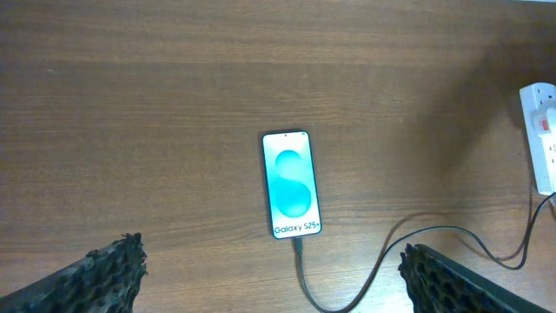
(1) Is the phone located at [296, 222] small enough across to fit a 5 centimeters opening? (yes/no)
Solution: No
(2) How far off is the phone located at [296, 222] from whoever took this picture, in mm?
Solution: I'd say 425 millimeters.
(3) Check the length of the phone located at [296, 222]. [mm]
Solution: 159 millimeters or so.
